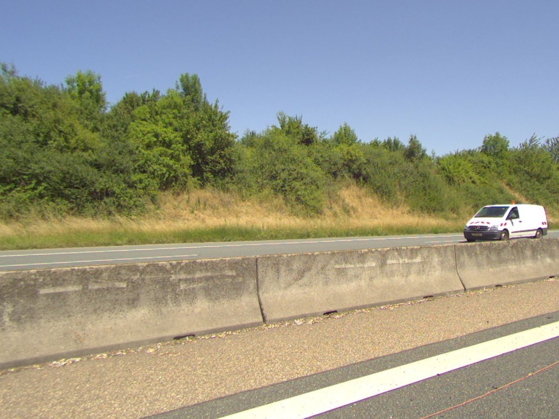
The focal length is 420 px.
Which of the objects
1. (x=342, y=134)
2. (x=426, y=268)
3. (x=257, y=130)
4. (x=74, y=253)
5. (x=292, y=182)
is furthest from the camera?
(x=342, y=134)

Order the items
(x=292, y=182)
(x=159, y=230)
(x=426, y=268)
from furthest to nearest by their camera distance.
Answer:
(x=292, y=182) > (x=159, y=230) > (x=426, y=268)

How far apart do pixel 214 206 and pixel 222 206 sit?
683mm

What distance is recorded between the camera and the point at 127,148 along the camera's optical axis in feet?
90.7

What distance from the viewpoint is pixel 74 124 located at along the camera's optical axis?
25255mm

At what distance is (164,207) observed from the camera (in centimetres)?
2629

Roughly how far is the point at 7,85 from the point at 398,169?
32.5 meters

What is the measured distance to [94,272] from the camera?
31.8 feet

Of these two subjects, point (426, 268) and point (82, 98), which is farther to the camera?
point (82, 98)

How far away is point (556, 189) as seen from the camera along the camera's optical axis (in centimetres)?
5544

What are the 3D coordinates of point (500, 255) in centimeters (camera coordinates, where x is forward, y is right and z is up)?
(828, 437, -87)

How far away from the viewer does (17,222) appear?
21.0 metres

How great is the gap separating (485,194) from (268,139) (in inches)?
936

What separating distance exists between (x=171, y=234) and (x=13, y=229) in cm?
714

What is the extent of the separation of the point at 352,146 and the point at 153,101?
62.9 ft

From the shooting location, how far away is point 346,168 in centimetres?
4032

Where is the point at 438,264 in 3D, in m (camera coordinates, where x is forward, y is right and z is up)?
(7.20, 2.71, -0.90)

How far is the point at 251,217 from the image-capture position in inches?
979

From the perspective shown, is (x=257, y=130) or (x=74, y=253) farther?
(x=257, y=130)

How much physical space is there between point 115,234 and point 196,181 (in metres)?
10.3

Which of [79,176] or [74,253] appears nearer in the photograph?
[74,253]

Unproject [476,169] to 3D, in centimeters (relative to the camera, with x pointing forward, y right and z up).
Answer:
(4877, 2301, 449)

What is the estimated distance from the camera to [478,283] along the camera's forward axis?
7509 millimetres
